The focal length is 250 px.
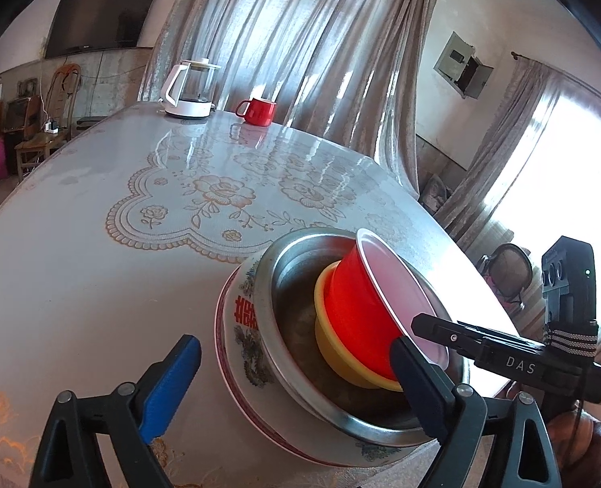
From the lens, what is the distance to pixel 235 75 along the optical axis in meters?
1.468

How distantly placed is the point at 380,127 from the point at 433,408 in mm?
1990

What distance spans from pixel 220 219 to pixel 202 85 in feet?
1.669

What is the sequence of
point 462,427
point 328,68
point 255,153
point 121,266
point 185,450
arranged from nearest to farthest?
point 462,427 → point 185,450 → point 121,266 → point 255,153 → point 328,68

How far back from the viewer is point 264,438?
0.402ft

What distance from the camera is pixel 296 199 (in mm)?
401

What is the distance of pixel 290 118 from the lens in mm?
1769

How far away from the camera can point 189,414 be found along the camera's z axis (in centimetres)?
11.6

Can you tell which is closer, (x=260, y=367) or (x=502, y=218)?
(x=260, y=367)

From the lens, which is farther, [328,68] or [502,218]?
[502,218]

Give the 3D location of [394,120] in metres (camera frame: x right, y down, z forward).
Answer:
(0.779, -1.038, 1.777)

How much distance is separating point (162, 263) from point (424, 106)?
2.732 m

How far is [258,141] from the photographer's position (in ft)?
1.909

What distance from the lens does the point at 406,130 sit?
5.990 feet

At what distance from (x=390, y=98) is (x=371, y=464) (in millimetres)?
2112

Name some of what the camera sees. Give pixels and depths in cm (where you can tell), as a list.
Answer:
- lace-patterned tablecloth (215, 195)
- steel bowl (293, 267): 17.8 cm
- red mug (258, 110): 68.5 cm
- patterned china plate (242, 311): 15.2 cm
- yellow bowl (329, 344): 13.7 cm

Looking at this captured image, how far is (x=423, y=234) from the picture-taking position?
0.543 m

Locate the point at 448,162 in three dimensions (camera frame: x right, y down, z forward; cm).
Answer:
(179.3, -102.7, 251.6)
